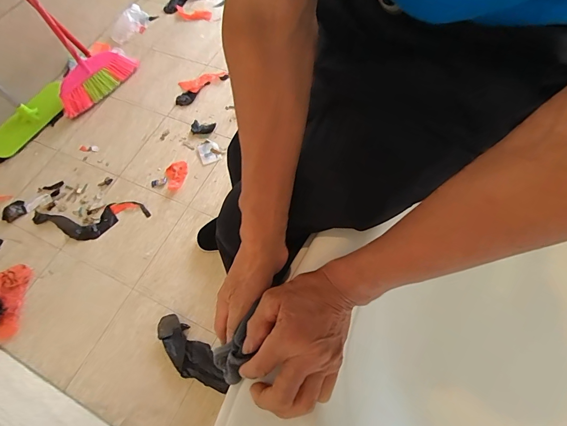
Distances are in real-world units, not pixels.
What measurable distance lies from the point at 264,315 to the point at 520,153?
0.24 m

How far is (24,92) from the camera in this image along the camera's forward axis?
1.24 meters

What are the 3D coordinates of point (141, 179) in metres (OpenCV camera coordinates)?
(-0.483, -0.115, 1.121)

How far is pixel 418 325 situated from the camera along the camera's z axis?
940 millimetres

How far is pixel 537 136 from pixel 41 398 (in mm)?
952

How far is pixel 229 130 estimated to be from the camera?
47.36 inches

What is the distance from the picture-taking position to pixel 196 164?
1.14m

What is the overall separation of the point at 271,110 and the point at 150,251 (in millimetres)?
825

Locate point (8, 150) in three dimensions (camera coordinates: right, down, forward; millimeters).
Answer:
(-949, -215, 1133)

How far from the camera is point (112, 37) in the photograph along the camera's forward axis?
1437mm

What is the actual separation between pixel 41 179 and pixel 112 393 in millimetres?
753

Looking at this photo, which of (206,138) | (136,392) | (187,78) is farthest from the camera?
(187,78)

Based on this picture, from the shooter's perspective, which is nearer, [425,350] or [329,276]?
[329,276]

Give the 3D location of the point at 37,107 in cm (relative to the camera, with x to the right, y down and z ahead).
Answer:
(-90.9, -39.0, 121.3)

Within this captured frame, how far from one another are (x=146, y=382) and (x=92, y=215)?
54.2cm

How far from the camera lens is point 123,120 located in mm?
1258

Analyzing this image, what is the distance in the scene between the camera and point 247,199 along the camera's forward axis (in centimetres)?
32.4

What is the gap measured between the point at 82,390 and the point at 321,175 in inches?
32.40

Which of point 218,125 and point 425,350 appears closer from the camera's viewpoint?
point 425,350

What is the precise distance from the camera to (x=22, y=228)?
101.8 cm

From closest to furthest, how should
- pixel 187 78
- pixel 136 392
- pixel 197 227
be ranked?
pixel 136 392
pixel 197 227
pixel 187 78

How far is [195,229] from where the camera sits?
1.02m

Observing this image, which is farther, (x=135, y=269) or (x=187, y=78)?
(x=187, y=78)
